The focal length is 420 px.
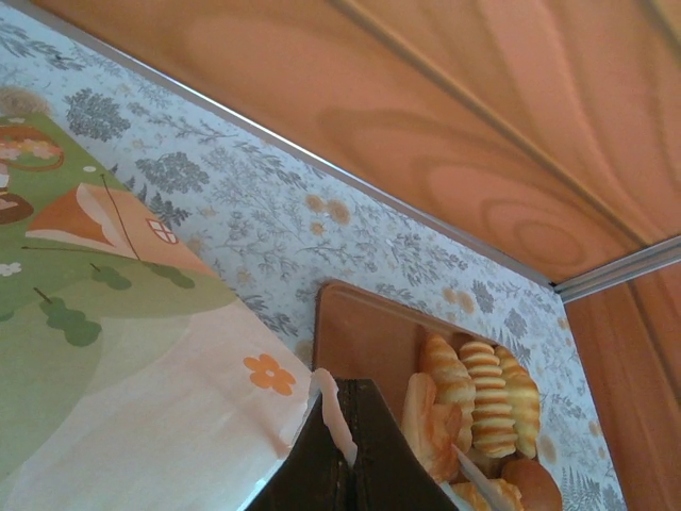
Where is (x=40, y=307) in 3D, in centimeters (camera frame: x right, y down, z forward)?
(-15.3, 2.7, 20.9)

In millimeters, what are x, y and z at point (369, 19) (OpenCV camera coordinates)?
(32, -264, 465)

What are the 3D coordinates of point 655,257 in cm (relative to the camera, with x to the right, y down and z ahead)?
(62.5, 0.5, 81.4)

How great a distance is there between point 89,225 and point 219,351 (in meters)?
0.114

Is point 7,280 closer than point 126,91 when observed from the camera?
Yes

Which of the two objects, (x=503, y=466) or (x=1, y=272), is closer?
(x=1, y=272)

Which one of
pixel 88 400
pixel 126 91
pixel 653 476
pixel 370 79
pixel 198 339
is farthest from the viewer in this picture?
pixel 653 476

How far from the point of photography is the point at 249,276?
17.24 inches

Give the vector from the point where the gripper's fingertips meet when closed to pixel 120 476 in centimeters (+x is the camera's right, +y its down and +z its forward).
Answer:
(-10.4, 7.0, 9.4)

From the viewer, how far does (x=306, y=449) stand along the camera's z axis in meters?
0.062

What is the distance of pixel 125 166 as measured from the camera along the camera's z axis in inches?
15.95

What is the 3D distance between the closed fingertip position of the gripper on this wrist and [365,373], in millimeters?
388

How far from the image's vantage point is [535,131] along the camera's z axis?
0.600 m

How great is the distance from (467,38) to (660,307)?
666 mm

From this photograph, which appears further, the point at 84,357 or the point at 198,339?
the point at 198,339

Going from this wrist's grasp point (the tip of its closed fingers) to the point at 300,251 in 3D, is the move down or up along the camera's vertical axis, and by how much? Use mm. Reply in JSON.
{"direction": "up", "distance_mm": 36}

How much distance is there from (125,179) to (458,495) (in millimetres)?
468

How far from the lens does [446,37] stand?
484 millimetres

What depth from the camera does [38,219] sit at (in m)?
0.245

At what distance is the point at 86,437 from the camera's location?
0.191 m

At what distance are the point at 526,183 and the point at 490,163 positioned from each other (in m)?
0.088

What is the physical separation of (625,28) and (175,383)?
0.586m

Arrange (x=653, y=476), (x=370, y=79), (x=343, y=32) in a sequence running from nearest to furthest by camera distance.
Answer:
(x=343, y=32) → (x=370, y=79) → (x=653, y=476)

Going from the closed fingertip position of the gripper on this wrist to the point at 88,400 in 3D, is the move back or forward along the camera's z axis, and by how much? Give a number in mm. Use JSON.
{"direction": "forward", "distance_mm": 102}

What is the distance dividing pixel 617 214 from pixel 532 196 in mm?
178

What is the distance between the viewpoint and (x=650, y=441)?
2.395 feet

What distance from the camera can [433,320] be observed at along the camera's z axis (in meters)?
0.577
